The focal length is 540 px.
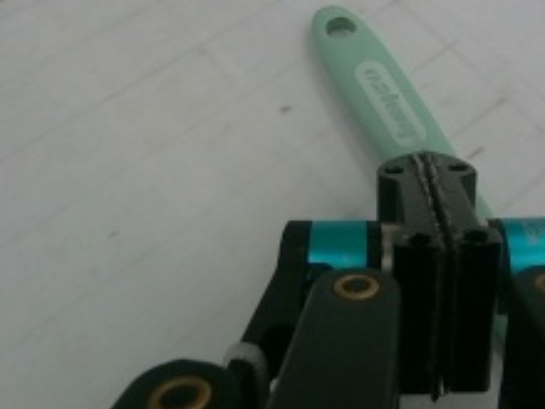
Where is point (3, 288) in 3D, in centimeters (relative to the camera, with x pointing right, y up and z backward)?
(-5.1, -1.6, -11.5)

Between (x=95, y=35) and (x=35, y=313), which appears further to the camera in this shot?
(x=95, y=35)

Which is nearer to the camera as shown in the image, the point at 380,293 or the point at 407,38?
the point at 380,293

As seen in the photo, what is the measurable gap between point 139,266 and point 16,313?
2.4 centimetres

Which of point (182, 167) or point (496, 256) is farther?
point (182, 167)

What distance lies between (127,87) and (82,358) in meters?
0.060

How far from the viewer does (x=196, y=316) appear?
0.351 ft

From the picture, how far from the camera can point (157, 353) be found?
0.105 metres

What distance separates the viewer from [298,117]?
122 mm

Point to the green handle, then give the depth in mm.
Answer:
(380, 87), 116 mm

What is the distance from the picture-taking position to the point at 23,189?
0.123 metres

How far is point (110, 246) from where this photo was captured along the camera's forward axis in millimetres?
115

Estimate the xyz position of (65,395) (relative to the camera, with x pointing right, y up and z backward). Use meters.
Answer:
(-0.036, -0.034, -0.105)

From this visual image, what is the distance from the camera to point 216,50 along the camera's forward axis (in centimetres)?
13.2

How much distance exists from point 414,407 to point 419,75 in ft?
0.246

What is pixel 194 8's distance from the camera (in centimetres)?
13.9

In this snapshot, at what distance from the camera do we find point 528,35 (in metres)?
0.124

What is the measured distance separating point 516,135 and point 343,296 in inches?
2.77
